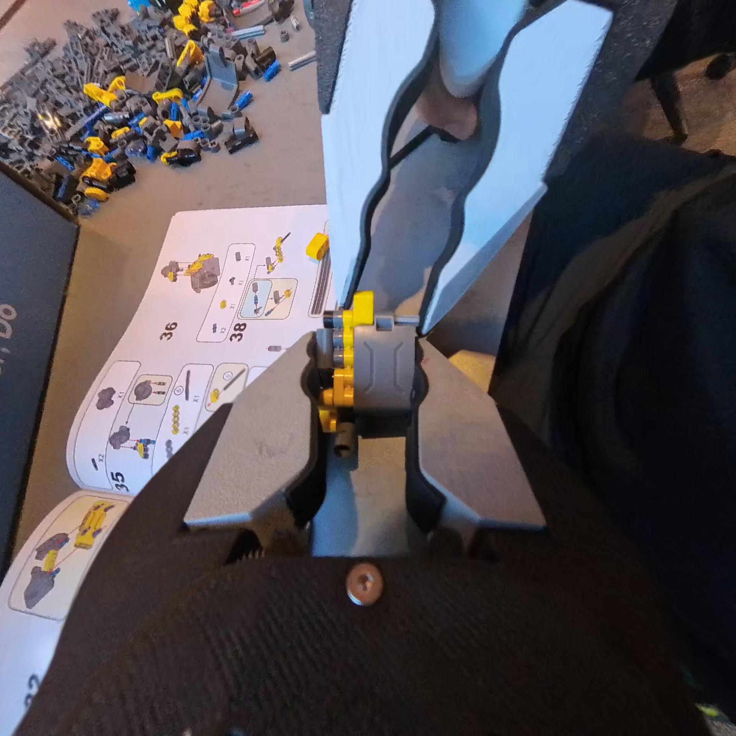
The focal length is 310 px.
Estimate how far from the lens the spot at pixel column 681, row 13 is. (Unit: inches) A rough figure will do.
I'd say 7 inches.
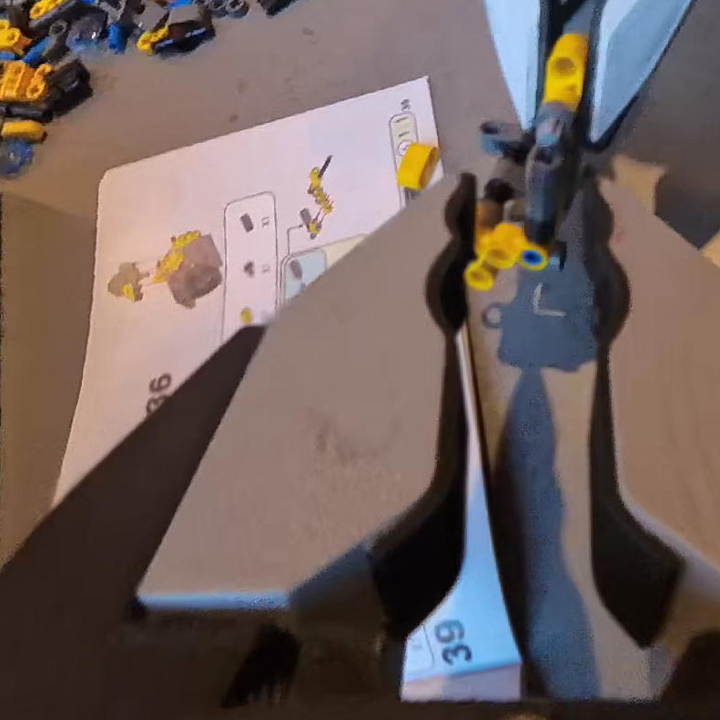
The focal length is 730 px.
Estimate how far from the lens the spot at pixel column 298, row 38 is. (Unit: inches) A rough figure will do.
I'd say 11 inches.
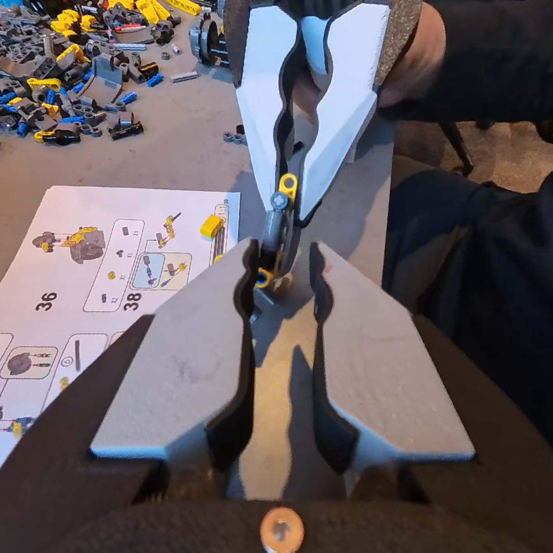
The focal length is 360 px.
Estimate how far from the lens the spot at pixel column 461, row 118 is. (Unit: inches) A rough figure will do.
I'd say 13 inches.
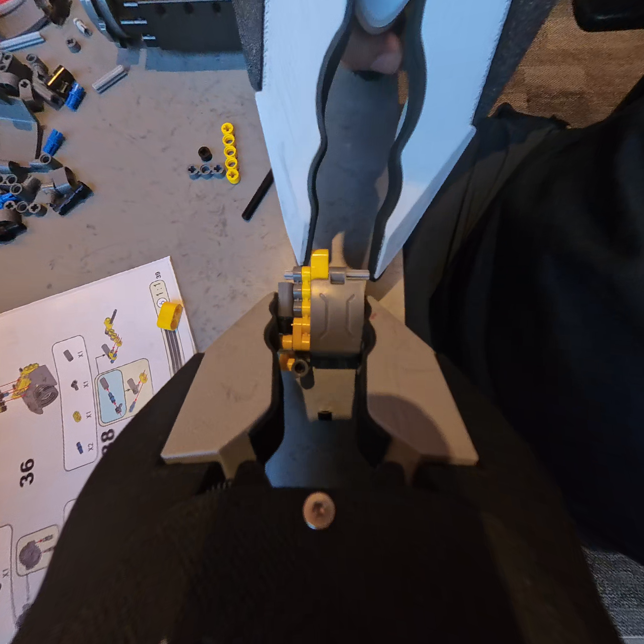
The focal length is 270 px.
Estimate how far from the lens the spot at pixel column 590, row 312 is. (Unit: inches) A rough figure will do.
I'd say 5 inches.
